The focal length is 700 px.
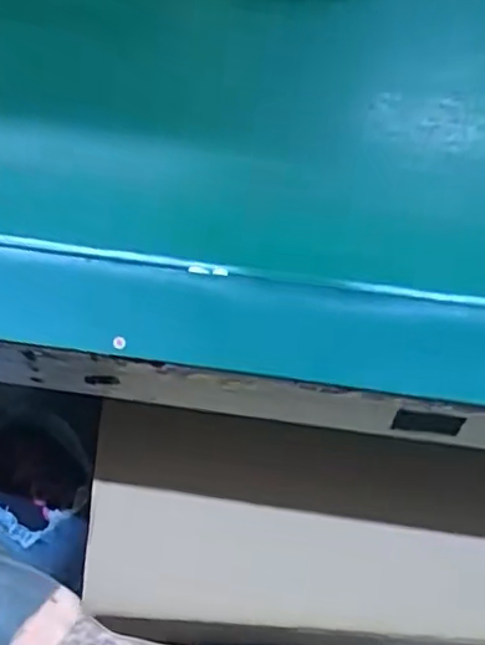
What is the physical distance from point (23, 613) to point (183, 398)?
0.459ft

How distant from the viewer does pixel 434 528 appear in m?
0.43

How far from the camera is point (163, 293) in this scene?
34.9cm

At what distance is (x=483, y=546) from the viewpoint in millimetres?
430

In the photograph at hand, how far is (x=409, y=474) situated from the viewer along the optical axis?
0.40m

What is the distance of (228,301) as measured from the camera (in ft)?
1.14

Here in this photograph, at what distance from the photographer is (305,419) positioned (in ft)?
1.25

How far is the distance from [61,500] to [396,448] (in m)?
0.23

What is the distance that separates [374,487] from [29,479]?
233 mm

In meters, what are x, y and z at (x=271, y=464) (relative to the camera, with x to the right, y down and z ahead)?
(0.018, 0.086, 0.417)

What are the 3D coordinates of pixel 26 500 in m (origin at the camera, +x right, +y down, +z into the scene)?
(-0.147, 0.121, 0.457)

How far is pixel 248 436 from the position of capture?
40.1 cm

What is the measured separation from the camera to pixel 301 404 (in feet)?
1.19

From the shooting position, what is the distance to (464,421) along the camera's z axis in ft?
1.17

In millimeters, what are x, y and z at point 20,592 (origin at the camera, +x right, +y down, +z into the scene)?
(-113, 136, 329)
